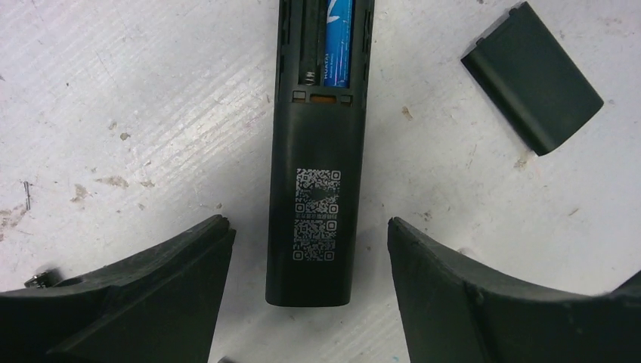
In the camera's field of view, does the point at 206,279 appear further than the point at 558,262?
No

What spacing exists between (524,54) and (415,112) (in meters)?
0.056

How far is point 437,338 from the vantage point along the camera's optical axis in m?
0.085

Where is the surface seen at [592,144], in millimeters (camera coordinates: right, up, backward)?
(142, 21, -168)

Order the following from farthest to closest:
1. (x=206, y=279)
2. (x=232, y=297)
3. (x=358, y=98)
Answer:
(x=232, y=297) → (x=358, y=98) → (x=206, y=279)

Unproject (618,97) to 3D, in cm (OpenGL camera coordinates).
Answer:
(15.3, 4.5, -16.5)

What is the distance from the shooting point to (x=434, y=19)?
0.487 feet

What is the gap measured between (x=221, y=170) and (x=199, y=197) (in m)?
0.016

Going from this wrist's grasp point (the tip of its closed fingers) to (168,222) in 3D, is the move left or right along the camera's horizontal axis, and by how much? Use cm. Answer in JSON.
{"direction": "left", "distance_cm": 6.4}

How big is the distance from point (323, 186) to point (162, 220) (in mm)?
75

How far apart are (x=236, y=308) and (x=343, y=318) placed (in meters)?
0.054

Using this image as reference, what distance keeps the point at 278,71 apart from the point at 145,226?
0.301 ft

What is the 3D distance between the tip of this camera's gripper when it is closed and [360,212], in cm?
2.8

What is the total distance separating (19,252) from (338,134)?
151mm

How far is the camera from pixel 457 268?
86 millimetres

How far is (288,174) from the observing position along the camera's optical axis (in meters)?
0.138

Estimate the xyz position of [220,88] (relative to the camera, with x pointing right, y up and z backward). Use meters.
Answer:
(-0.043, 0.043, -0.143)

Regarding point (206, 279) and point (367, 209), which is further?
point (367, 209)

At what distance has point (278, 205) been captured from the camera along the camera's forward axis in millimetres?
141

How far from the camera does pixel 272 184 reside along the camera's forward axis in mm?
143

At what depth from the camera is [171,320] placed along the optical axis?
0.297ft

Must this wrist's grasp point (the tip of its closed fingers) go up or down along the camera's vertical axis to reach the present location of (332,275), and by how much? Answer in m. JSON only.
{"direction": "down", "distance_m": 0.023}

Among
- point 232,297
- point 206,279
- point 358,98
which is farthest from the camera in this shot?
point 232,297

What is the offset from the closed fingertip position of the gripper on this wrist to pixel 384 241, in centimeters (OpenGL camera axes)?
(3.8, -1.1, -1.4)

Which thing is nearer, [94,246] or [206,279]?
[206,279]

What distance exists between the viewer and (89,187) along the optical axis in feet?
0.470

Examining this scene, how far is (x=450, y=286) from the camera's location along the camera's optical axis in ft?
0.250
